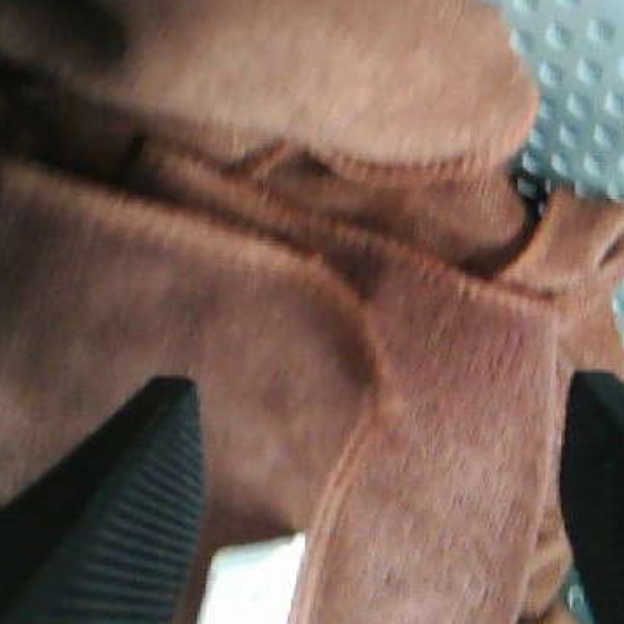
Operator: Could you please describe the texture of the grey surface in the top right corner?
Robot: Rows of small raised bumps
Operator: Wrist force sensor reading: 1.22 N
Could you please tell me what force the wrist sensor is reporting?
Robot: 1.22 N
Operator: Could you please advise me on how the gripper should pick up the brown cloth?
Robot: Pinch a raised fold gently between the jaws and lift slowly.
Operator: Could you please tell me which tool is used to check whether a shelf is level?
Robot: A spirit level
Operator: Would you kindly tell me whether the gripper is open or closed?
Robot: It is open
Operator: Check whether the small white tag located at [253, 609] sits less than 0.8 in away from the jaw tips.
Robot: no
